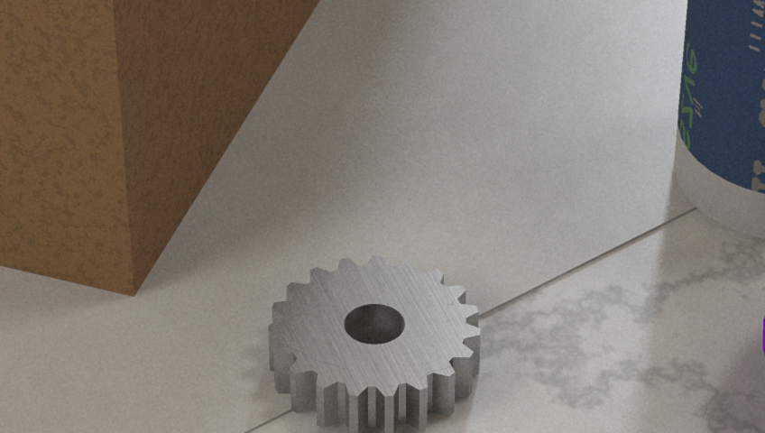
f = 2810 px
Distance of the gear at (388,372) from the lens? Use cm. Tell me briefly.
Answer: The gear at (388,372) sits about 68.0 centimetres away.
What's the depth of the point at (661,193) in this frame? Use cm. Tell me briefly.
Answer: Roughly 75.4 centimetres from the viewpoint.
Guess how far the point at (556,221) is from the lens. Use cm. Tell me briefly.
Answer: Roughly 74.5 centimetres from the viewpoint.
